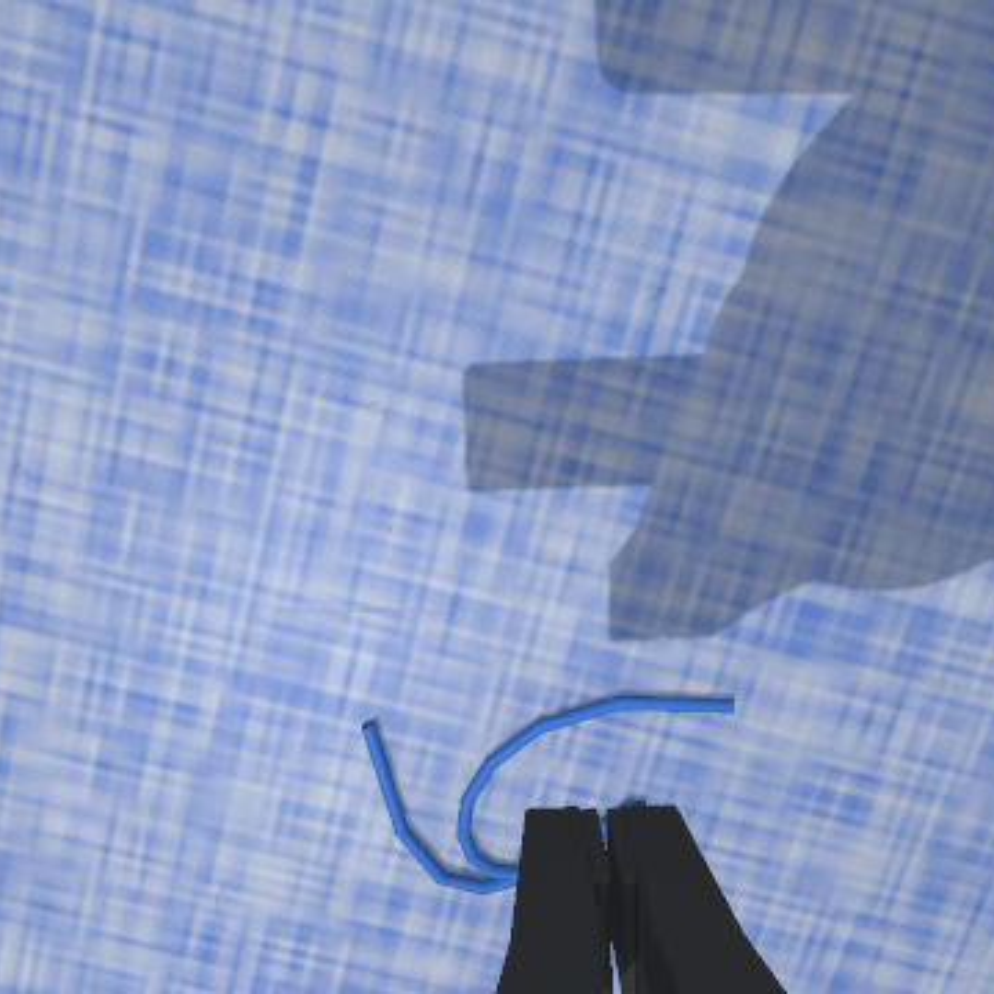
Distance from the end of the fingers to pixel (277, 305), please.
Around 11.2 cm
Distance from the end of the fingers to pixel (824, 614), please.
Around 7.9 cm
